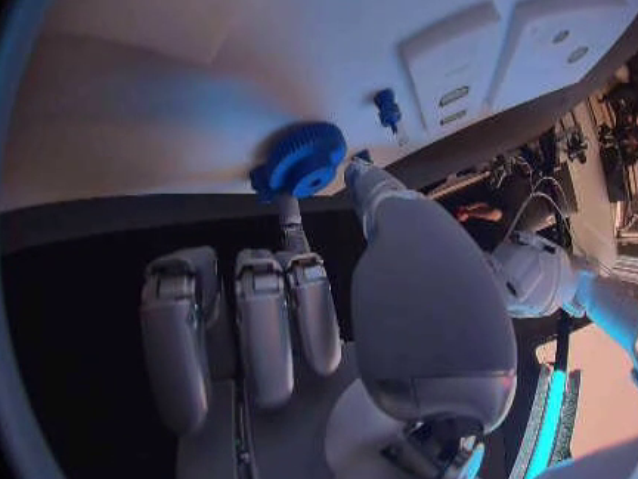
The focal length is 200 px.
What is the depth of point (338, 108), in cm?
11.2
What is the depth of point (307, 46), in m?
0.065
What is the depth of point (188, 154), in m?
0.091
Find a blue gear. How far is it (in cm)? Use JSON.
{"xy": [304, 160], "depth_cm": 12.2}
